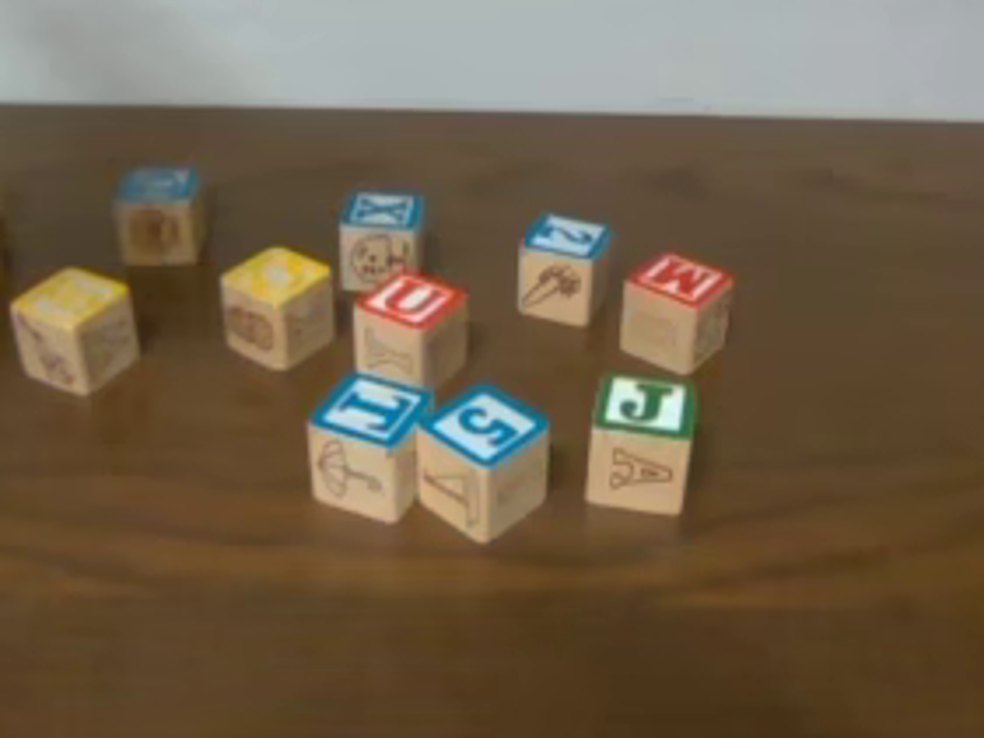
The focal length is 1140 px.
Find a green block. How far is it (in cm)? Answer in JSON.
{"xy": [642, 403], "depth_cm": 35.4}
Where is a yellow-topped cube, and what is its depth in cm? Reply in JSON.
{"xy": [274, 292], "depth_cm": 40.5}
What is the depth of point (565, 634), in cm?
31.4
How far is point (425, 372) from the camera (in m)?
0.397
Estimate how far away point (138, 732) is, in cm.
28.4
